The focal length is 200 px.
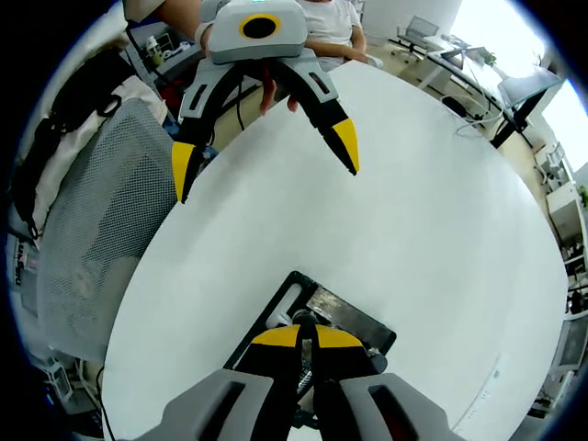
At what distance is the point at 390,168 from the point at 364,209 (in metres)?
0.083

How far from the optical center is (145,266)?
206mm

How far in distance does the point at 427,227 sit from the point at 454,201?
82mm

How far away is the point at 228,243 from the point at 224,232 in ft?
0.045

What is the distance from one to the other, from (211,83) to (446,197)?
0.323 meters

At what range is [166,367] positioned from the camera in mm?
165

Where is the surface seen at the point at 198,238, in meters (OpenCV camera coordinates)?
(-0.128, 0.007, 0.217)

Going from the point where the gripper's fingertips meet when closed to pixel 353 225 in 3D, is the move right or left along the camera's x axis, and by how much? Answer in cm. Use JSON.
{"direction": "right", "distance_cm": 5.5}

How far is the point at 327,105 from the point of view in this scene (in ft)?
0.451

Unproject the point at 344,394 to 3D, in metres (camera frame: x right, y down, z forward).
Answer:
(0.014, 0.054, 0.047)

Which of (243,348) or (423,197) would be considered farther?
(423,197)

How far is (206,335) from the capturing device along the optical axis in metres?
0.183

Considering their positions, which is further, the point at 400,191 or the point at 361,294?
the point at 400,191

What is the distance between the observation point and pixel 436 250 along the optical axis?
211 millimetres

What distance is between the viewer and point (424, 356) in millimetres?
172

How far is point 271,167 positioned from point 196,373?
286 mm

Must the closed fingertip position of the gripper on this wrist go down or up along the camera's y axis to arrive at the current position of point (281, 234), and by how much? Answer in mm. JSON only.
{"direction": "up", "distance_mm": 59}

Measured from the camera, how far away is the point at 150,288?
197 mm

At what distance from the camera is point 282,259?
8.25 inches

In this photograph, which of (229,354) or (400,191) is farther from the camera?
(400,191)

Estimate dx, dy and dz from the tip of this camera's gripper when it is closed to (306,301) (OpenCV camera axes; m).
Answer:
(-0.001, -0.003, 0.033)

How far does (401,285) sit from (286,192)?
17.7 cm

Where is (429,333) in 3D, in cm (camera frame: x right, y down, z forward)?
(15.8, 12.6, 18.0)

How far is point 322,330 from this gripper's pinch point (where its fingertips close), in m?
0.027

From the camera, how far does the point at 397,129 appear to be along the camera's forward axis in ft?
0.887
